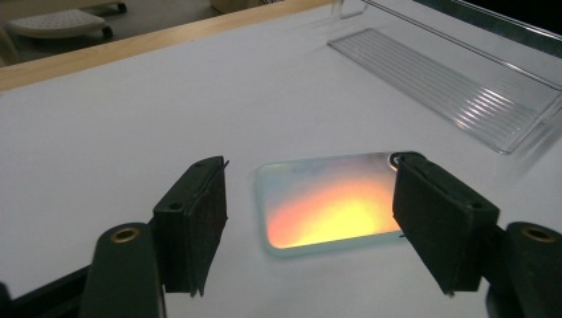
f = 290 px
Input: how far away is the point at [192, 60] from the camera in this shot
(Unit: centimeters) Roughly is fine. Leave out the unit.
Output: 35
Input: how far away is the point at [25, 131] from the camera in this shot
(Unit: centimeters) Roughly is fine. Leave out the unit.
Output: 26
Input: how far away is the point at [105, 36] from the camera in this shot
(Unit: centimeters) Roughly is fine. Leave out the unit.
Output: 161
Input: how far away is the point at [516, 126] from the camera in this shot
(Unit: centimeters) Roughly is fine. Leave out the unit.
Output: 29
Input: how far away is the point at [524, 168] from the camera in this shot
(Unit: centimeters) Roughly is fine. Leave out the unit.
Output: 25
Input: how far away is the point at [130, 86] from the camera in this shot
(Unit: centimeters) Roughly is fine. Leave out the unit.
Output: 31
